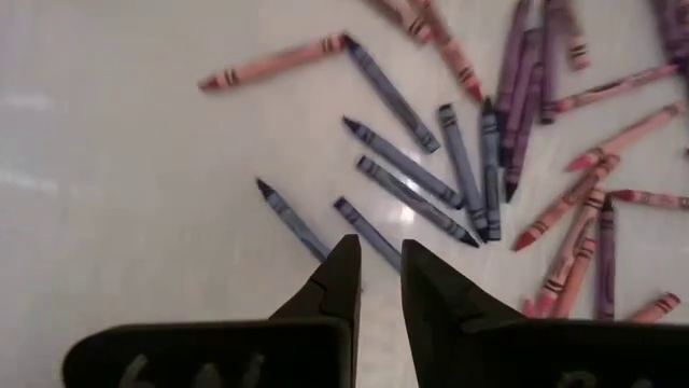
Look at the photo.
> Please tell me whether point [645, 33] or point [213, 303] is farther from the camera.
point [645, 33]
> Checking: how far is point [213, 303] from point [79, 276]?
7.8 cm
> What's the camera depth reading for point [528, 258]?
22.6 cm
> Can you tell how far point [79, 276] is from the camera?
19.8 cm
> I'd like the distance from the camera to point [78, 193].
20.2 cm
